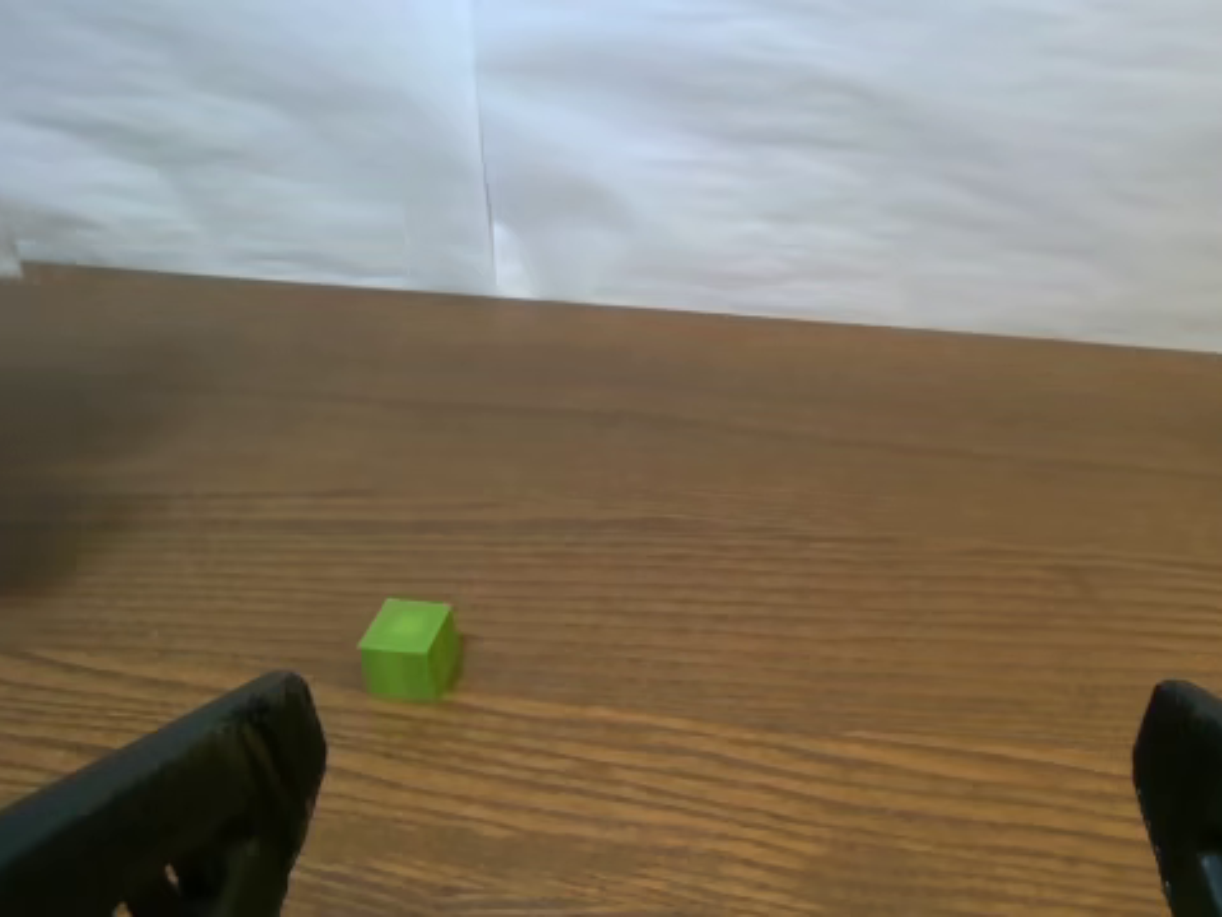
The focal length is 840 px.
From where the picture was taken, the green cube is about 0.302 meters away.
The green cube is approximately 0.035 meters in width.
